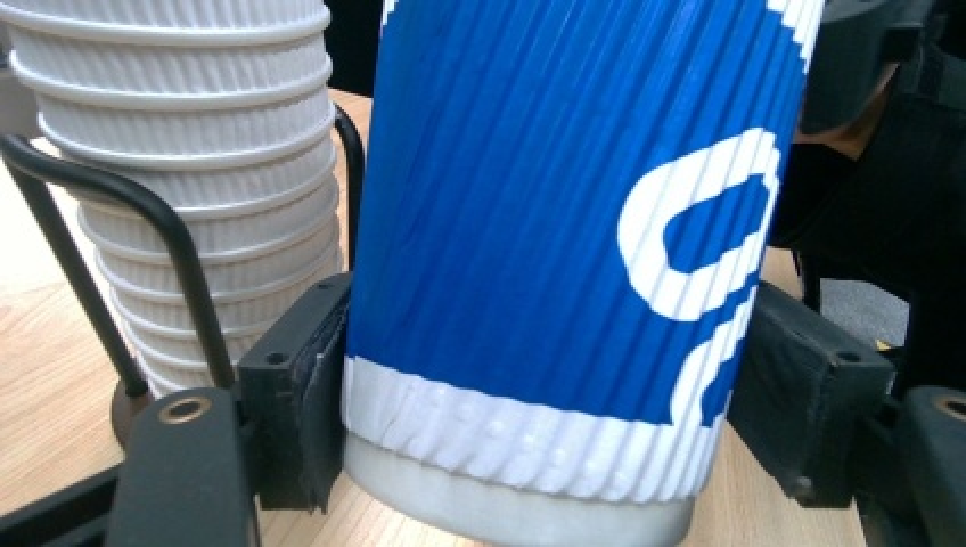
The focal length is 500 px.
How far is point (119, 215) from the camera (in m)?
0.131
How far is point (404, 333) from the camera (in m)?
0.061
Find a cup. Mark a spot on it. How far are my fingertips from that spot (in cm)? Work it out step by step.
Where the fingertips would meet: pixel (525, 306), depth ≈ 11.4 cm
Cup: pixel (547, 229), depth ≈ 5.4 cm
Ahead = object depth - fingertip depth = 5.4 - 11.4 = -6.0 cm
Right of the fingertips ≈ -0.3 cm
Down from the fingertips ≈ -1.2 cm
Total distance = √(ahead² + right² + down²) = √((-6.0)² + (-0.3)² + (-1.2)²) = 6.1 cm
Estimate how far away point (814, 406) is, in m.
0.068
